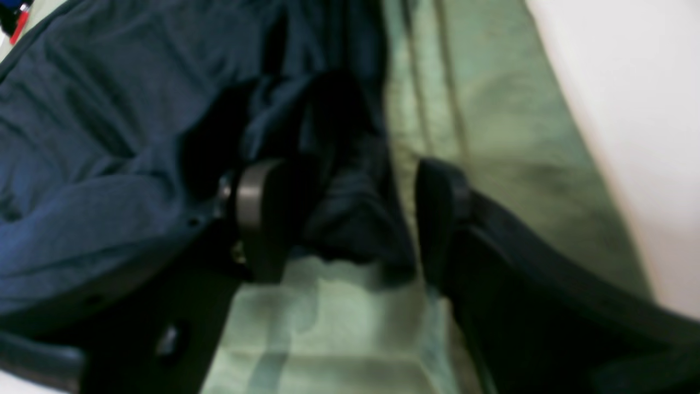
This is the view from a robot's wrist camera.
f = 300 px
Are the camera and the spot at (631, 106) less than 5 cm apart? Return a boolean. False
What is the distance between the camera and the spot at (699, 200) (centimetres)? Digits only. 10.2
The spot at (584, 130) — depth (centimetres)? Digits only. 11.6
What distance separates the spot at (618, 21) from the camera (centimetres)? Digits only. 12.0
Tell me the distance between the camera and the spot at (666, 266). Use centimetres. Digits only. 10.0
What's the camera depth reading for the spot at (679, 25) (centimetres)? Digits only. 11.2
